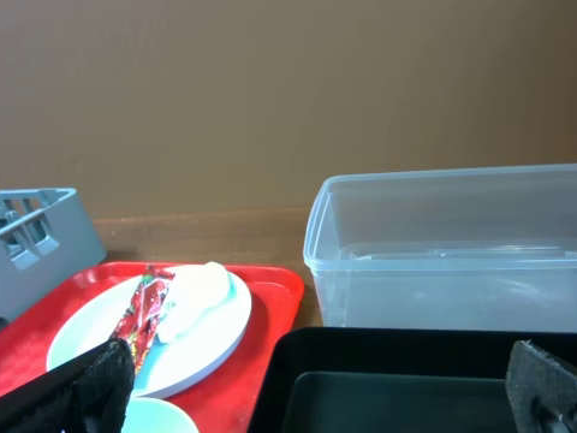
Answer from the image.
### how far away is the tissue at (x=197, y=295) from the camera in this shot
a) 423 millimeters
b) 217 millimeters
a)

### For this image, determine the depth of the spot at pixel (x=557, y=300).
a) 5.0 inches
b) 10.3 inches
b)

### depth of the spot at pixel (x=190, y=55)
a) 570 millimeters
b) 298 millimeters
a)

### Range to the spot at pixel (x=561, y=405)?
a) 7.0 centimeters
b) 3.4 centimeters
a)

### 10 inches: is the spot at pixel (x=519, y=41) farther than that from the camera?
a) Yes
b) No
a)

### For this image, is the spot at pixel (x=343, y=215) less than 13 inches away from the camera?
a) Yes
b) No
b)

